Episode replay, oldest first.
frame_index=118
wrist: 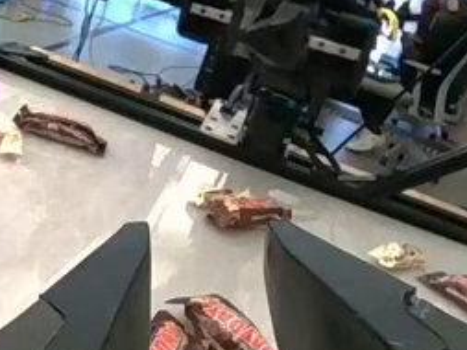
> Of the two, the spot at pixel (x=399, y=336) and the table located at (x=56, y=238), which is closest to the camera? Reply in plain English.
Pretty sure it's the spot at pixel (x=399, y=336).
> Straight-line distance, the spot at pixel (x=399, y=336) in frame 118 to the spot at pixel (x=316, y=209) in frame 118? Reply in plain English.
They're about 62.7 centimeters apart.
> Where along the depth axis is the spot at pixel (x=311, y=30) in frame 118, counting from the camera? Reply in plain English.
55.7 centimeters from the camera.
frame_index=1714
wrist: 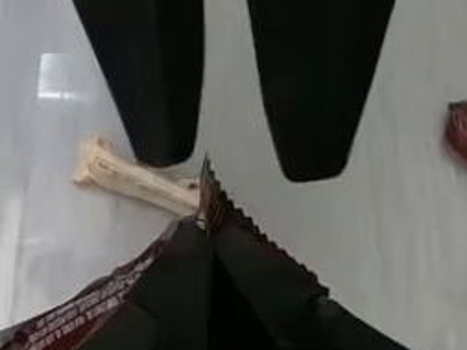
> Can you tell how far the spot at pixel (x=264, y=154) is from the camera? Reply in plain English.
About 30.7 centimeters.
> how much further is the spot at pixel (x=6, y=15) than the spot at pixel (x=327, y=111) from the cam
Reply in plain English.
The spot at pixel (x=6, y=15) is 21.4 centimeters farther back.
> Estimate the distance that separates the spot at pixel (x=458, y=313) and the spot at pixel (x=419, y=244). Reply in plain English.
That's roughly 3.5 centimeters.
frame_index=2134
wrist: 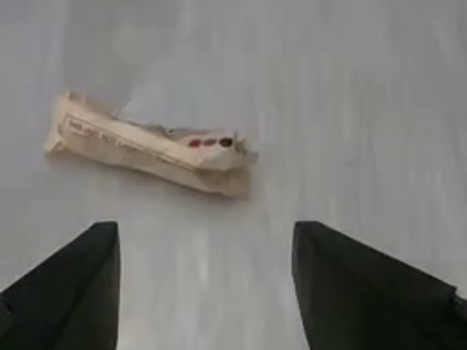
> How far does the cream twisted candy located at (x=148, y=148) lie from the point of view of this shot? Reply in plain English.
Depth: 19.7 centimeters.
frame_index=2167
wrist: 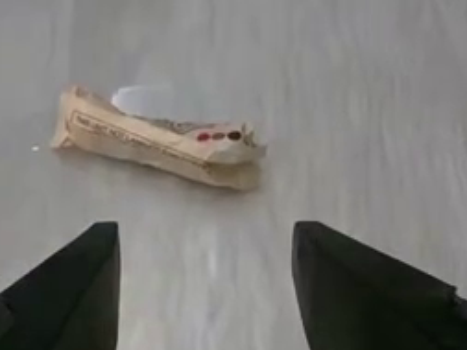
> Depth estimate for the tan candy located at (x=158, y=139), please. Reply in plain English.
Somewhere near 19.6 centimeters.
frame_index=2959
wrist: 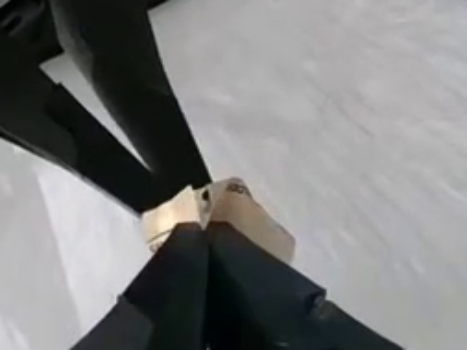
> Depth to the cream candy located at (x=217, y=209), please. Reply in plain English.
Depth: 11.5 centimeters.
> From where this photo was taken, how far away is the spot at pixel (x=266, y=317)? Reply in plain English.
Depth: 7.3 centimeters.
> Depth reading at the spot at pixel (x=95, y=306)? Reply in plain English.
23.3 centimeters from the camera.
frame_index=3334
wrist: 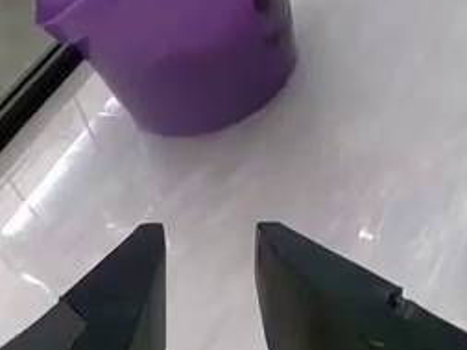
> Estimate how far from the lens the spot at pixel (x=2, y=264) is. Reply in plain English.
Around 31.4 centimeters.
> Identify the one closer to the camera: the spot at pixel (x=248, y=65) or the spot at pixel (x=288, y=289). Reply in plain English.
The spot at pixel (x=288, y=289) sits closer.
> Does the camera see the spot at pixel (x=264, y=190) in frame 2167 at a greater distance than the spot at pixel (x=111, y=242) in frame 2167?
yes
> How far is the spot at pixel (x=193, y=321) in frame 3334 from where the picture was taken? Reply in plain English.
I'd say 25.7 centimeters.
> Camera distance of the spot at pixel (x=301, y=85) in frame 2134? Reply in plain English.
It's about 23.3 centimeters away.
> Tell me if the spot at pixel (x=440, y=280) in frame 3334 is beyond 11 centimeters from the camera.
yes
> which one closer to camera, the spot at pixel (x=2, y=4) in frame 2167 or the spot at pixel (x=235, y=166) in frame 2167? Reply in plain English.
It's the spot at pixel (x=235, y=166) in frame 2167.
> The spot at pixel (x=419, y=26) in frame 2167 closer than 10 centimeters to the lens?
no
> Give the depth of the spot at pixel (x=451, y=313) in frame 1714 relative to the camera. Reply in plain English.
Approximately 29.3 centimeters.
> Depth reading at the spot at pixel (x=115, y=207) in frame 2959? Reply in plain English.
27.4 centimeters from the camera.
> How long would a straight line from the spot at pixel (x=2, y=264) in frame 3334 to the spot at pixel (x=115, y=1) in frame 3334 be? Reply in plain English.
Roughly 15.7 centimeters in a straight line.
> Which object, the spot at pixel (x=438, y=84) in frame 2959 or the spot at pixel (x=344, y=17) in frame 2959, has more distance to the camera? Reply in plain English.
The spot at pixel (x=344, y=17) in frame 2959 lies farther out.
